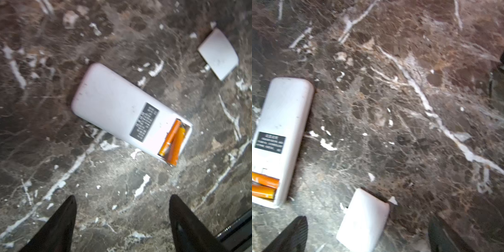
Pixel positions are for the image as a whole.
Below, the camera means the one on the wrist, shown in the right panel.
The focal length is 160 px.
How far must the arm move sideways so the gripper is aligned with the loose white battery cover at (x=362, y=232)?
Left 0.2 cm.

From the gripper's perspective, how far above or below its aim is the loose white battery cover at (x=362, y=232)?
Down 4.7 cm.

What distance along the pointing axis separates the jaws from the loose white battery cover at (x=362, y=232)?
Roughly 2.7 cm.

